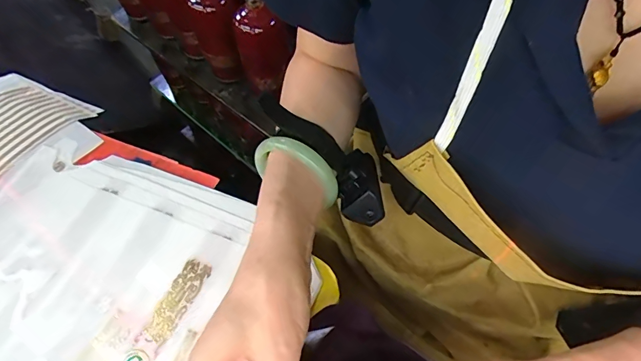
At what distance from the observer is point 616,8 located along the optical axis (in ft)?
0.558

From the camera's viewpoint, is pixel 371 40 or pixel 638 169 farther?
pixel 371 40

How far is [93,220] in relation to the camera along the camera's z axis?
393 mm

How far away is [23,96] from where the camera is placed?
50.3cm

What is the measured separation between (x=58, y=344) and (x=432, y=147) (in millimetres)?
336

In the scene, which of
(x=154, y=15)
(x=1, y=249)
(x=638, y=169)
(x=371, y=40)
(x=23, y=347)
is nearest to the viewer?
(x=638, y=169)

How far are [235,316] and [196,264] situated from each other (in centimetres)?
14.4

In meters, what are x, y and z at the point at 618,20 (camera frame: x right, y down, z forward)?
(0.128, -0.069, 0.173)

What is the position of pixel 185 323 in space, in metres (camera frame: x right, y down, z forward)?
(-0.113, 0.119, 0.330)

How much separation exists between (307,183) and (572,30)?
184 millimetres

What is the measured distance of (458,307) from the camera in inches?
14.29

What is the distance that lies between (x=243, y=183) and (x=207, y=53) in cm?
53.6

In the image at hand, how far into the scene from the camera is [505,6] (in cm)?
16.9

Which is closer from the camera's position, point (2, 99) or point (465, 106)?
point (465, 106)

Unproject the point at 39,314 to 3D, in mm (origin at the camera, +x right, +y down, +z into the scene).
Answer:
(-244, 116, 345)

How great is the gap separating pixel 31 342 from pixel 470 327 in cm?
39.0

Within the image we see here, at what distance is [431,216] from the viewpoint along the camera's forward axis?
0.361 m

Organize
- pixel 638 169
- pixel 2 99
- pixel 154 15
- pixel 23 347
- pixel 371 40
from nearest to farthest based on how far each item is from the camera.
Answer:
pixel 638 169 < pixel 371 40 < pixel 23 347 < pixel 2 99 < pixel 154 15

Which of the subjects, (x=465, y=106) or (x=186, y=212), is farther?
(x=186, y=212)

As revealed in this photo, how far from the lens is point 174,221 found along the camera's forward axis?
0.382 m

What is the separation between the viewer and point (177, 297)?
34.0 cm

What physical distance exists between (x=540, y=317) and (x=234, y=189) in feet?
3.218

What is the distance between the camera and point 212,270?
0.352 metres
